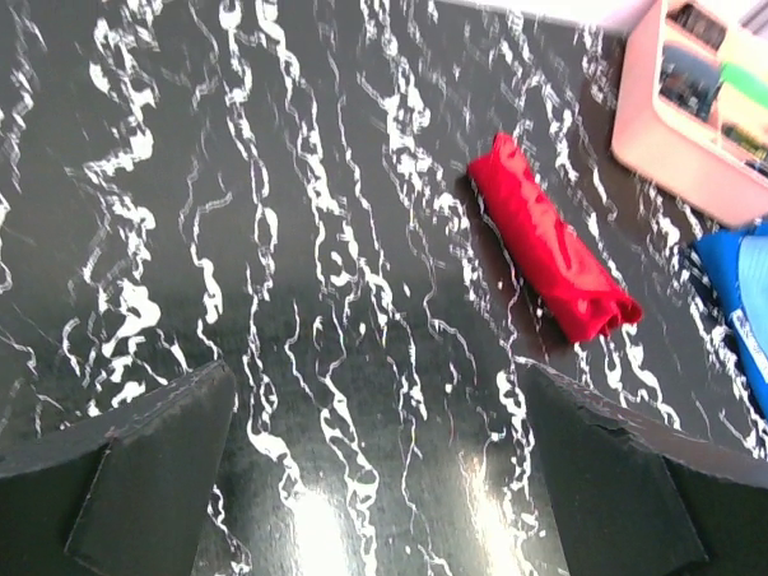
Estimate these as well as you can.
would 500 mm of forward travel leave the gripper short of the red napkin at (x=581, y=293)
no

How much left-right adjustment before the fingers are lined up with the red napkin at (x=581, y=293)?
179 mm to the right

